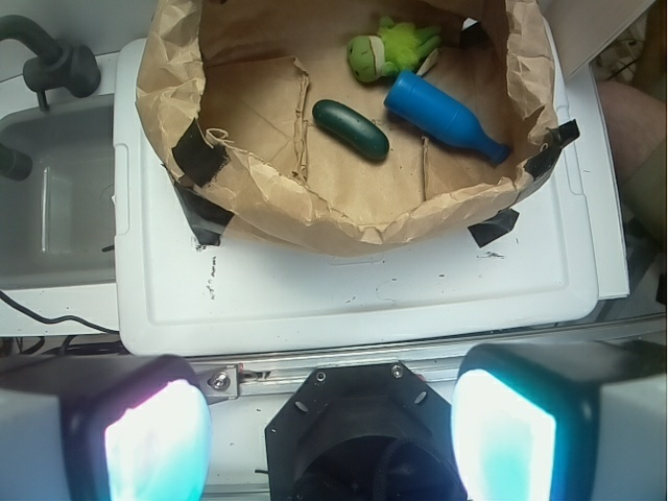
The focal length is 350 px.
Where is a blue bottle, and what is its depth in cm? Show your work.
Location: (439, 115)
Endpoints: (393, 85), (505, 158)
Apparent size = sqrt((505 - 393)^2 + (158 - 85)^2) = 134 px
Real size ≈ 11.4 cm
Distance from the camera = focal length * real size / apparent size = 350 * 11.4 / 134 = 29.8 cm
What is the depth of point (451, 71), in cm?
30.3
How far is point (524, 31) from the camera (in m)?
0.197
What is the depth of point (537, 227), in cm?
30.3
